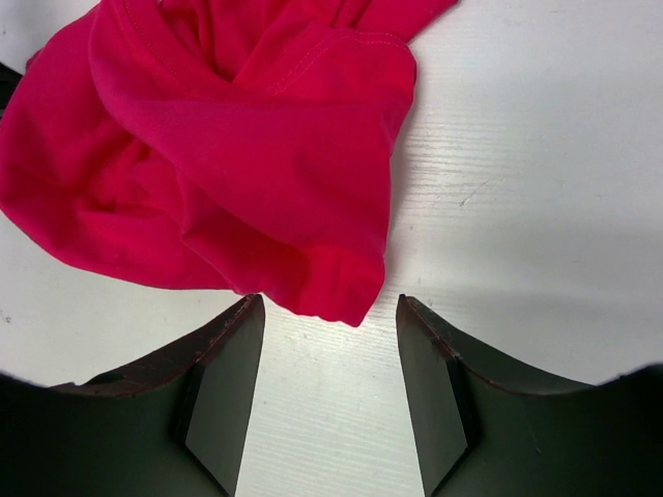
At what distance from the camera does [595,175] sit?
0.234m

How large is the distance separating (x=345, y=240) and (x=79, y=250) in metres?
0.174

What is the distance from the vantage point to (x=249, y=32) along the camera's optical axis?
0.931 ft

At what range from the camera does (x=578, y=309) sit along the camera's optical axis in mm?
243

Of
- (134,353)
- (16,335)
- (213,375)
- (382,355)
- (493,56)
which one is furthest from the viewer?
(16,335)

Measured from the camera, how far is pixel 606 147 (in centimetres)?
23.1

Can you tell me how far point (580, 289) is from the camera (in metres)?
0.242

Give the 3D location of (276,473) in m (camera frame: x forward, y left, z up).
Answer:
(0.321, 0.041, -0.180)

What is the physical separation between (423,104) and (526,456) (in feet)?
0.789

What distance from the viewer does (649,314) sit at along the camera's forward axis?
0.759 feet

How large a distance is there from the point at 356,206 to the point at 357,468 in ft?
0.642

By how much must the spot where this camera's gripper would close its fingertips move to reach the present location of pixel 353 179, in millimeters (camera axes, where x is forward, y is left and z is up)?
(85, -15, 59)

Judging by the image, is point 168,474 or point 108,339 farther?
point 108,339

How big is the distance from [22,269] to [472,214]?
0.416 meters

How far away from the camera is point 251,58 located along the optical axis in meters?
0.278

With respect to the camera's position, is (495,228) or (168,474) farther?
(495,228)

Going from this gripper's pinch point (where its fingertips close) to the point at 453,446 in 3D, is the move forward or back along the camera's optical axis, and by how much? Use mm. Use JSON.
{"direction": "back", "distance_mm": 68}

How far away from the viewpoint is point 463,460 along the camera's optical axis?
74mm

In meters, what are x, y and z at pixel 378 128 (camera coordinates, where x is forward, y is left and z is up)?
(0.232, -0.029, 0.067)

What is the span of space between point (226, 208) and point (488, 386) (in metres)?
0.177

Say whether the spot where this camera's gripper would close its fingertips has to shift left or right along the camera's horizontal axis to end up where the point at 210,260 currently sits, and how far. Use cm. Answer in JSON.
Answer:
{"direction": "left", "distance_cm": 6.3}

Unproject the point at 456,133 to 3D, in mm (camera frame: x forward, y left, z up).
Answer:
(256, -81, 72)

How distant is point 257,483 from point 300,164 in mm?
263

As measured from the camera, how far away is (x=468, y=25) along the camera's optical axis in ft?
0.815

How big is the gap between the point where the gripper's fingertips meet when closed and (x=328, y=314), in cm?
11.4

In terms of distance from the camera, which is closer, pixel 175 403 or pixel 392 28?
pixel 175 403

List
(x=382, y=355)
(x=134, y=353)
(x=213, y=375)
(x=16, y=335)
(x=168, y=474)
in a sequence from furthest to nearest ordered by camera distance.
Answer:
1. (x=16, y=335)
2. (x=134, y=353)
3. (x=382, y=355)
4. (x=213, y=375)
5. (x=168, y=474)
